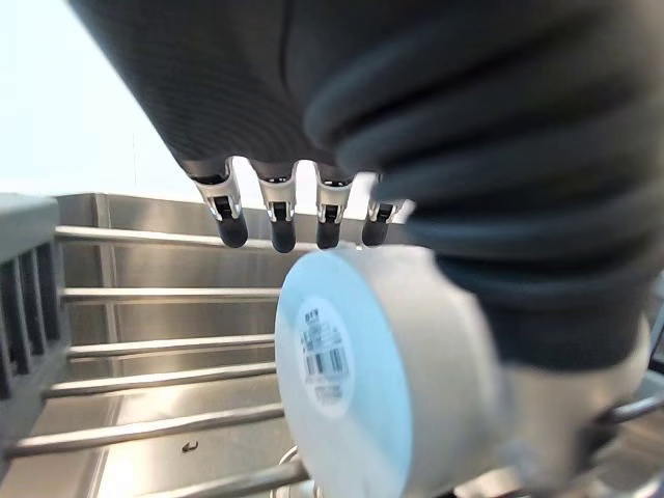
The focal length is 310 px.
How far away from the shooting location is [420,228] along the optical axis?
0.074m

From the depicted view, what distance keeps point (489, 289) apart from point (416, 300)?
0.063 feet

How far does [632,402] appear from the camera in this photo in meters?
0.072

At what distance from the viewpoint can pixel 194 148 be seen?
8.8 cm

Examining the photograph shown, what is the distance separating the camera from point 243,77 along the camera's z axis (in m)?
0.065

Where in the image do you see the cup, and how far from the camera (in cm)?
(353, 363), 8.8 cm

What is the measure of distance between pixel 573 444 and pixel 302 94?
0.109 meters

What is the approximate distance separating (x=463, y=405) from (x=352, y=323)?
3.4 cm

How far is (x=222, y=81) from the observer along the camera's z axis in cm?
6.6

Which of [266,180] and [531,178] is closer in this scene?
[531,178]

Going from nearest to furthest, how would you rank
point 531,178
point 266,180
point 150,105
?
point 531,178 < point 150,105 < point 266,180

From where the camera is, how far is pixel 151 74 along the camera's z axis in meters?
0.065

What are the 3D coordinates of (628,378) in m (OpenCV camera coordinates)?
(0.069, 0.029, 0.077)

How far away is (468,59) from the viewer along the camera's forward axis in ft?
0.154

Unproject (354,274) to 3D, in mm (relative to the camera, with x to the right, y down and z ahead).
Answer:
(3, 4, 88)

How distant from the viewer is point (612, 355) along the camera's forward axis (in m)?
0.072

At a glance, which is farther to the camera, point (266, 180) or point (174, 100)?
point (266, 180)
